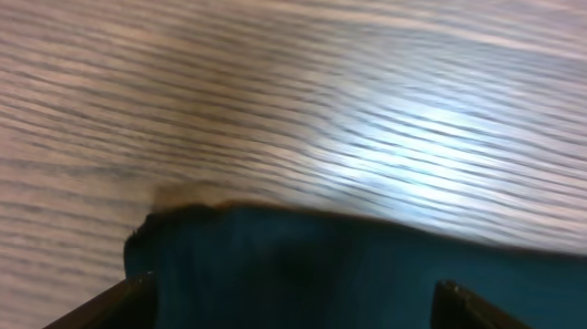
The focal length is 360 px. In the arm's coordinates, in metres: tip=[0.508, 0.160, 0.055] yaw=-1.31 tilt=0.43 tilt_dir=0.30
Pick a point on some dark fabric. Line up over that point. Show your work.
Dark fabric: at (300, 287)
Spot straight below the gripper: (297, 239)
Error right in the image ≈ 0.001 m
Error up in the image ≈ -0.021 m
Image right, in the arm's axes = (cos(yaw), sin(yaw)) = (cos(-1.31), sin(-1.31)) = (0.258, -0.966)
Image up, in the arm's axes = (-sin(yaw), cos(yaw)) = (0.966, 0.258)
Move = error right × image right + error up × image up = 0.001 × (0.258, -0.966) + (-0.021) × (0.966, 0.258) = (-0.020, -0.006) m
Goal = tip + move = (0.508, 0.160) + (-0.020, -0.006) = (0.488, 0.154) m
Length of the move = √((-0.020)² + (-0.006)²) = 0.021 m
Lined up already (within 0.02 m)? 0.021 ≥ 0.02, so no
